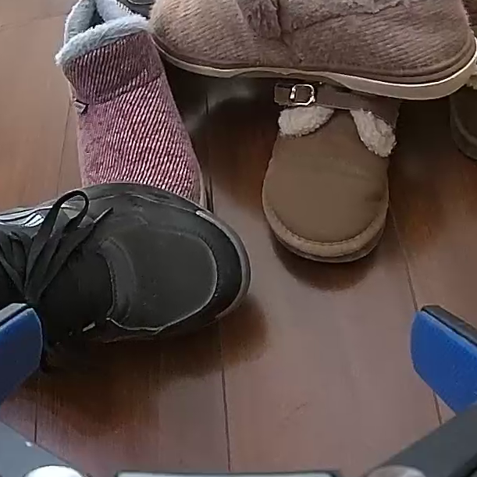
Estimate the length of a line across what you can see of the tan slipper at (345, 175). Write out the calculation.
Physical size: about 9.2 cm
Opposite edges: (268, 166), (387, 181)
Size in the image = sqrt((387 - 268)^2 + (181 - 166)^2) = 120 px
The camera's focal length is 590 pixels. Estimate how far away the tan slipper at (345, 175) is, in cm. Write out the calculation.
Distance = focal length * physical size / size in the image = 590 * 9.2 / 120 = 45.2 cm
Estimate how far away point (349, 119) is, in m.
0.434
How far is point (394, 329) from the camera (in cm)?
40.0
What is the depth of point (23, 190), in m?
0.532
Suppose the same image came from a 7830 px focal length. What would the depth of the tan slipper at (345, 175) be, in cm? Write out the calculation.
Distance = focal length * physical size / size in the image = 7830 * 9.2 / 120 = 600.3 cm
